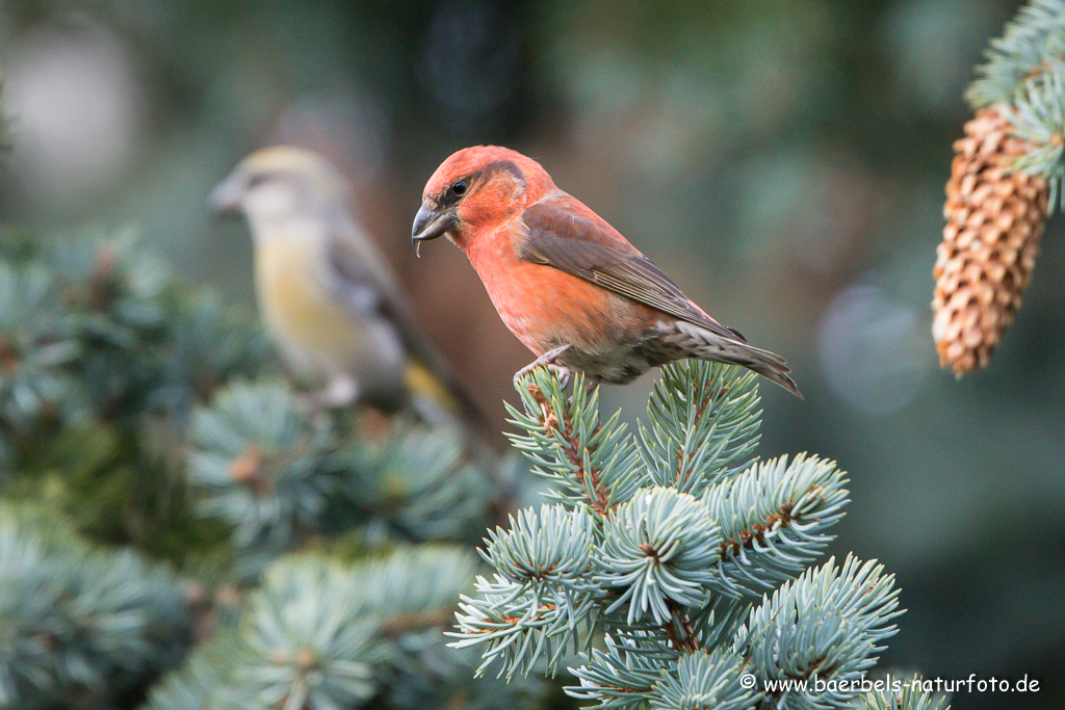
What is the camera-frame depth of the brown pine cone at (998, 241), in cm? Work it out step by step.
Edges: (998, 110), (957, 376)
Actual size parallel to the image plane ≈ 9.0 cm
Apparent size = √((998 - 957)² + (376 - 110)²) = 269 px
Focal length ≈ 13470 px
Distance = focal length × actual size / apparent size = 13470 × 9.0 / 269 = 450.7 cm
